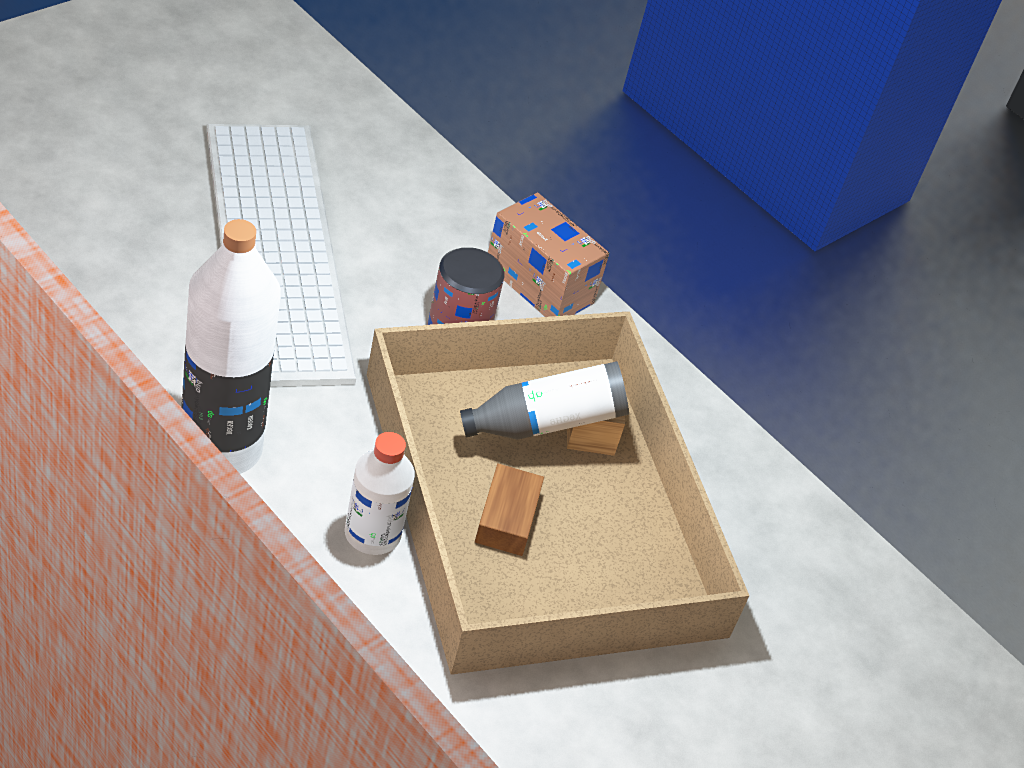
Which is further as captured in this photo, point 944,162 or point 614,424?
point 944,162

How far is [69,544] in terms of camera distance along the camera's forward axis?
139.0cm

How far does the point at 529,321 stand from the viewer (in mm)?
1951

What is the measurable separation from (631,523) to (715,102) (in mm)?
1553

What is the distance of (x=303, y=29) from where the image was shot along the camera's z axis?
2.36m

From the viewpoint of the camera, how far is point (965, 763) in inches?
68.62

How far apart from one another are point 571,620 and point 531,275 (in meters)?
0.51

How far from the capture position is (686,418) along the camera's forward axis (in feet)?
6.55

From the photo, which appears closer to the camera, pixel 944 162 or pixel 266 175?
pixel 266 175

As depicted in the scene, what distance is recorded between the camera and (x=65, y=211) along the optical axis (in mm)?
2044

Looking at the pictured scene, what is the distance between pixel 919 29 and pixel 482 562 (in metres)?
1.50

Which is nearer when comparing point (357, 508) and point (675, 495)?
point (357, 508)

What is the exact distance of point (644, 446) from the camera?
6.404ft

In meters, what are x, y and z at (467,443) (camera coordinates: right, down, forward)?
(-0.049, 0.065, 1.908)

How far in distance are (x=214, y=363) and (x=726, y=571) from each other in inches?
21.91

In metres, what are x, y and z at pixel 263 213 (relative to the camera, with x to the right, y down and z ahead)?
(-0.297, -0.204, 2.077)

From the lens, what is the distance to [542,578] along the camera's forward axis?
180.1 cm
